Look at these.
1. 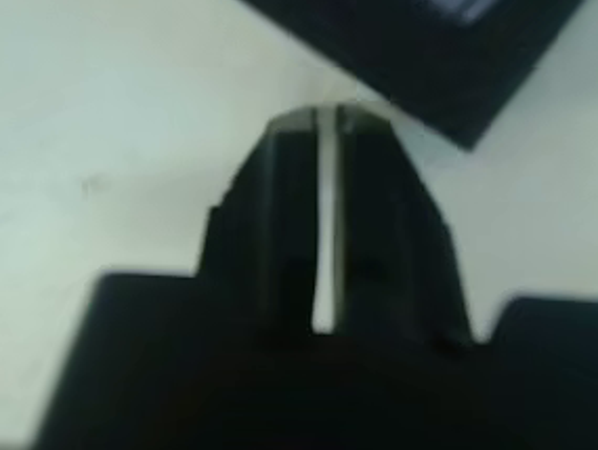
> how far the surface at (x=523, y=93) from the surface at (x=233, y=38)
Around 6cm
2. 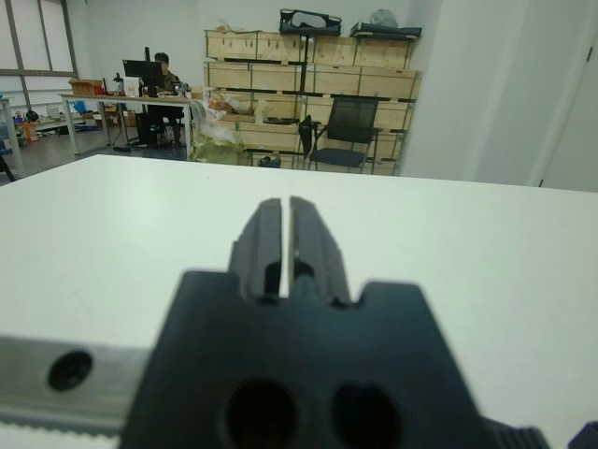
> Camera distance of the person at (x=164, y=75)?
Around 353cm
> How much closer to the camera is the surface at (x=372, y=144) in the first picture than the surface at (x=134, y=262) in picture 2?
18cm
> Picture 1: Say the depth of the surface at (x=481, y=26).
Around 11cm
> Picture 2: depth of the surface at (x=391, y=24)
Around 287cm
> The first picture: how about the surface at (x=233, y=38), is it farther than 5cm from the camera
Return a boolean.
True
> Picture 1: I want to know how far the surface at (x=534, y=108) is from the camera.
Around 13cm
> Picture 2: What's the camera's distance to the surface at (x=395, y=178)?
Around 59cm
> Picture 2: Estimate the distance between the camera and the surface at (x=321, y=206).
Around 43cm
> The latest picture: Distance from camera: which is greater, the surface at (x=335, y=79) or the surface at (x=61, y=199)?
The surface at (x=335, y=79)
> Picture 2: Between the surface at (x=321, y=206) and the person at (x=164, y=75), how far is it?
Around 396cm
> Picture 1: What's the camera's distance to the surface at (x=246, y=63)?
Around 12cm
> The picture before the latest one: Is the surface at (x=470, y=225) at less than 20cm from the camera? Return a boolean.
True
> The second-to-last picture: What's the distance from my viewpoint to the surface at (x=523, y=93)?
Around 13cm
